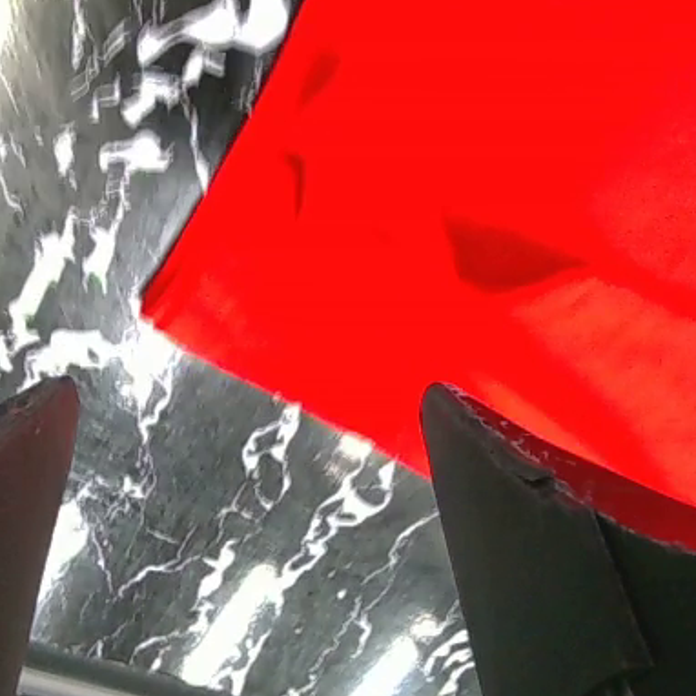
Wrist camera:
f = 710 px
Prompt: Sideways distance, fingertips to the red cloth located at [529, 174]? (in mm) A rough figure will do.
Response: right 101

Prompt: In the direction the fingers point, how far is the red cloth ahead of the jaws? (in mm) A rough figure will do. Digits only.
Response: 124

